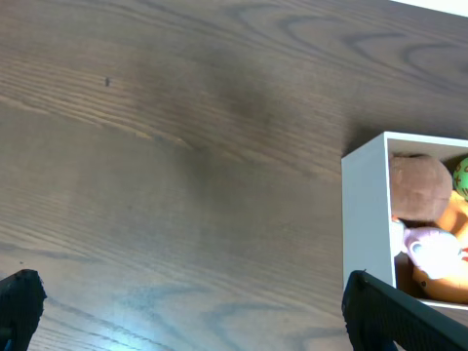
For the tool tip to get to the orange toy near x=461, y=288, move it 31.8 cm to the right, 20.4 cm down and 19.9 cm forward.
